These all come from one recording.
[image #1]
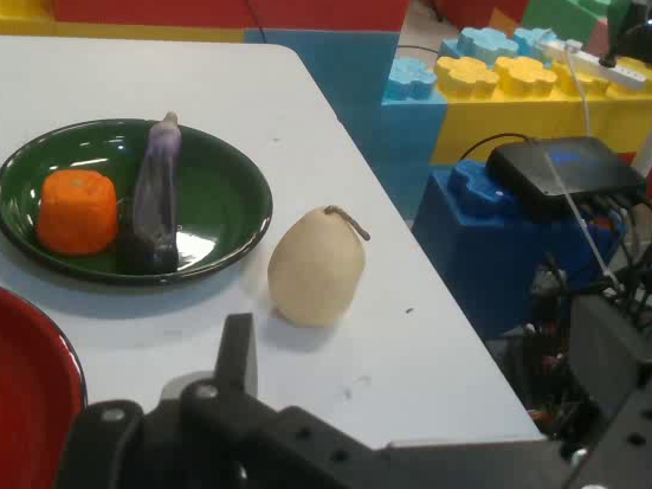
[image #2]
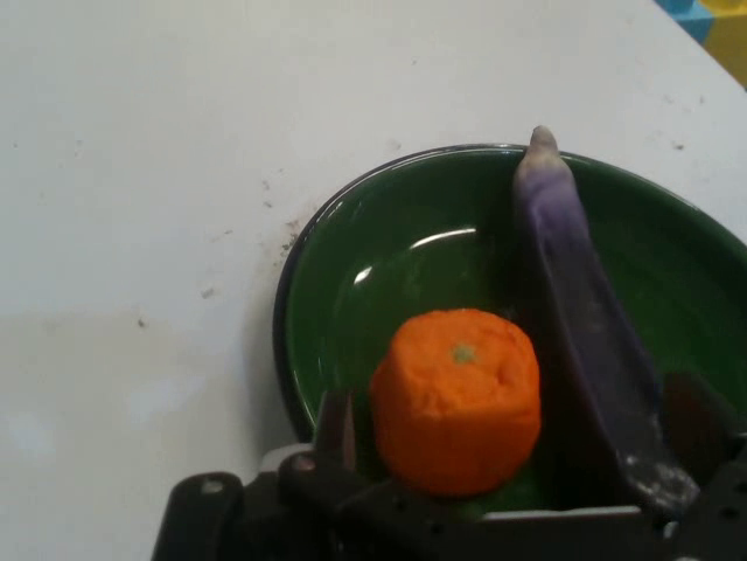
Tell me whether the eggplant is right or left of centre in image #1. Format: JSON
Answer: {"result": "left"}
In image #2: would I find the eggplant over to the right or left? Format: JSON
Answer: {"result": "right"}
